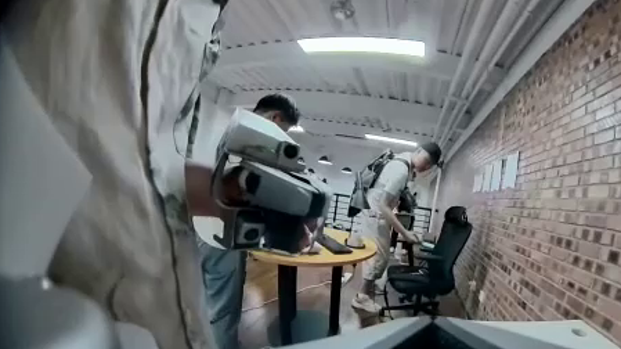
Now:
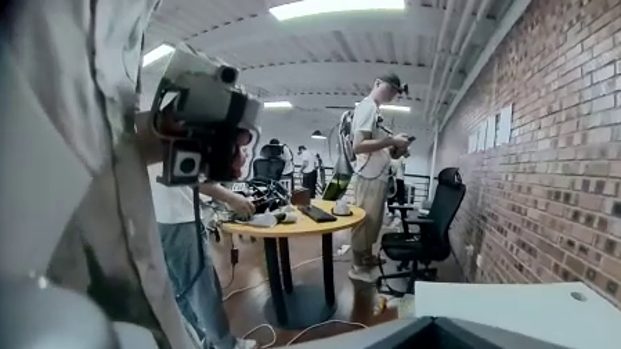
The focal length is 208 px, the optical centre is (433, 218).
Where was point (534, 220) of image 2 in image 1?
[537, 262]
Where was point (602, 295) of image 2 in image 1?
[599, 331]
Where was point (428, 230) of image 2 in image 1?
[435, 266]
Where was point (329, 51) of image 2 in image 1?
[345, 84]
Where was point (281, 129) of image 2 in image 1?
hidden
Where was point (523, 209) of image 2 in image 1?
[527, 251]
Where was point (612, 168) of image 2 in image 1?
[608, 221]
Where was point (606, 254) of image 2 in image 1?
[602, 295]
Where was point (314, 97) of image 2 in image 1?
[325, 124]
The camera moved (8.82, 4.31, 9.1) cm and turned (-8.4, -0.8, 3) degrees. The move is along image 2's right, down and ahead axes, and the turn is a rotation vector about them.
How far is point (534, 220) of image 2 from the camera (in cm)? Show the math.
Match in image 1: (537, 262)
Lens distortion: too large to triangulate
Estimated depth ≈ 99.3 cm
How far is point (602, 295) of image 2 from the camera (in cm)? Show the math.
Match in image 1: (599, 331)
Lens distortion: too large to triangulate
Estimated depth ≈ 53.7 cm
